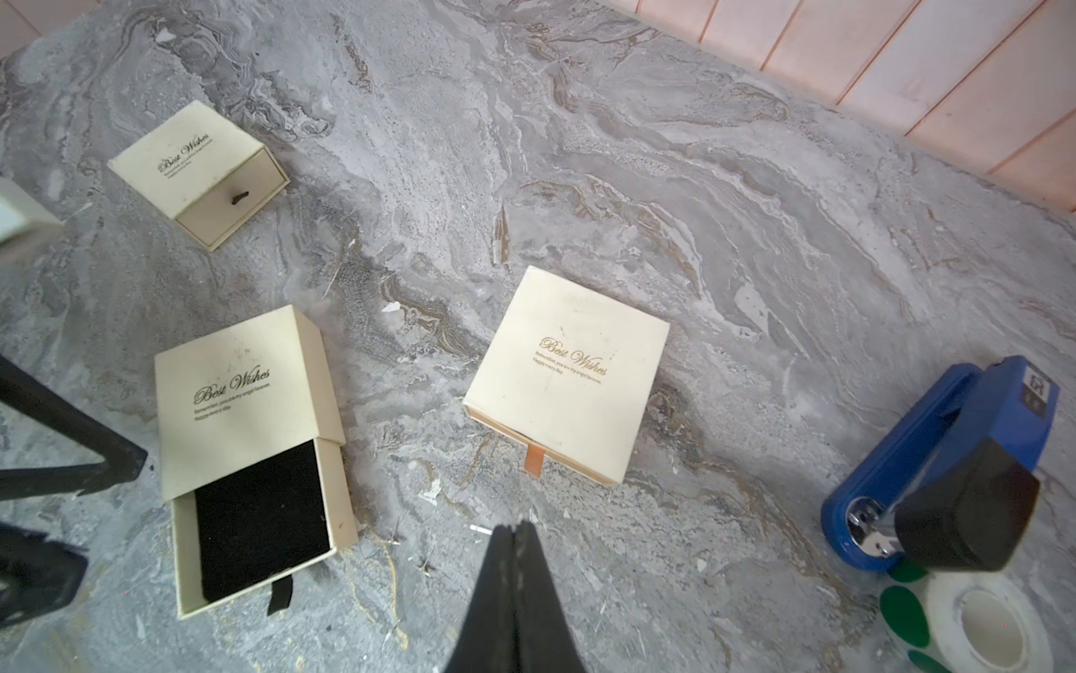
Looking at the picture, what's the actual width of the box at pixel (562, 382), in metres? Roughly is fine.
about 0.09m
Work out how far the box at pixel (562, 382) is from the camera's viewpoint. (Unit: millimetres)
about 212mm
